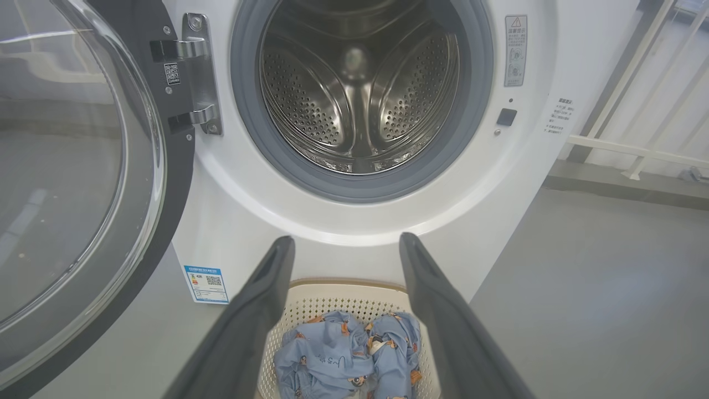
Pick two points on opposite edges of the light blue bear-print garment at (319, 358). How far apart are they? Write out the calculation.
Physical size ≈ 15.3 cm
Edges: (275, 367), (366, 349)
Size in pixels = √((366 − 275)² + (367 − 349)²) = 93 px
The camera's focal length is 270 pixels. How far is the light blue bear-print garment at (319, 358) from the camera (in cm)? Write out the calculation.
Depth = focal length × physical size / size in pixels = 270 × 15.3 / 93 = 44.4 cm
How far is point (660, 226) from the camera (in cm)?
113.2
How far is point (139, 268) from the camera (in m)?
0.293
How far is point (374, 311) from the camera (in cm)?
53.6
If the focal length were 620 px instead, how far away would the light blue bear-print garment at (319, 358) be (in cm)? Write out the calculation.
Depth = focal length × physical size / size in pixels = 620 × 15.3 / 93 = 102.0 cm
